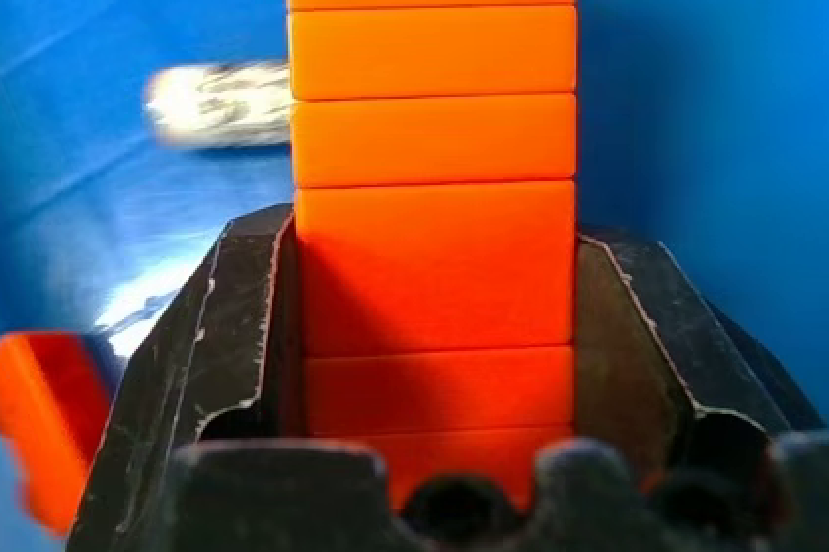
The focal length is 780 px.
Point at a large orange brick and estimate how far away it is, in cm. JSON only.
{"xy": [431, 140], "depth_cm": 8.9}
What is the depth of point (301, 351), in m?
0.088
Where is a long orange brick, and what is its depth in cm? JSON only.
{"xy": [452, 391], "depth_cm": 9.2}
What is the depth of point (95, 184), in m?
0.129
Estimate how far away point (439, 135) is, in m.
0.089
